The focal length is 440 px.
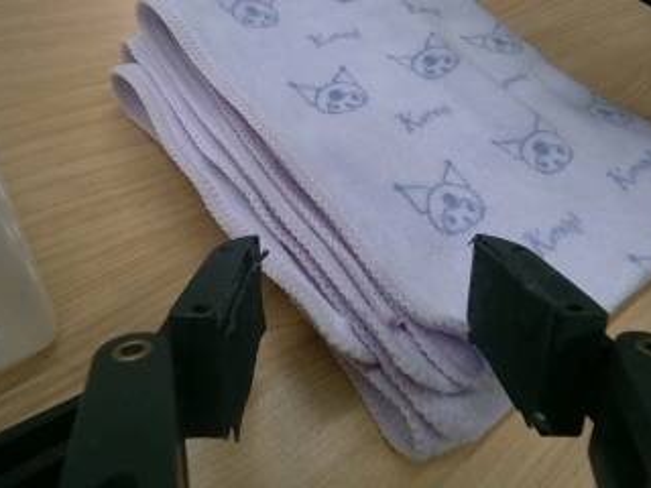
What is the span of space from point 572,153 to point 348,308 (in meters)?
0.112

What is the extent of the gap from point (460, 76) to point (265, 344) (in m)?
0.135

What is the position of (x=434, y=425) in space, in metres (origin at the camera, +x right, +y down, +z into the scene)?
(0.027, 0.046, 0.111)

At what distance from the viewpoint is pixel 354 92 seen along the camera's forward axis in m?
0.168

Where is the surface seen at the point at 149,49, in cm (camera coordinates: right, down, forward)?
(-6.7, -7.4, 16.7)

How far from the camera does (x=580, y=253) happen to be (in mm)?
144

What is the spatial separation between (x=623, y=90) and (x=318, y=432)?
0.845 feet

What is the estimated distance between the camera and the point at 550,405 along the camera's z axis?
0.074 meters

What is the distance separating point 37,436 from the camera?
6.1 centimetres

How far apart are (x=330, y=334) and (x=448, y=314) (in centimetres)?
3.5

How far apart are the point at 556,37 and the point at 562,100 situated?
12.0cm

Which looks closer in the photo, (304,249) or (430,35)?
(304,249)

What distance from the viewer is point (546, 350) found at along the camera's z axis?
0.072 meters

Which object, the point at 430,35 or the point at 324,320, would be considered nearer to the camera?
the point at 324,320

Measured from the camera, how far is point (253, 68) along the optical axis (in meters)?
0.162

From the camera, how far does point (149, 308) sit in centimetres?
13.0

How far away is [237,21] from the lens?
17.6cm

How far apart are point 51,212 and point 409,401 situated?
0.127 m

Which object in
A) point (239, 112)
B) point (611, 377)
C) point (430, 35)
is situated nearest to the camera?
point (611, 377)

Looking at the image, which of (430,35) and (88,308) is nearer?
(88,308)

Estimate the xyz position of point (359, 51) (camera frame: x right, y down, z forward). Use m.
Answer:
(0.014, -0.080, 0.184)

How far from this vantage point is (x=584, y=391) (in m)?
0.072

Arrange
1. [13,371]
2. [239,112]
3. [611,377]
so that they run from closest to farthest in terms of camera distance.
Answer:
[611,377]
[13,371]
[239,112]
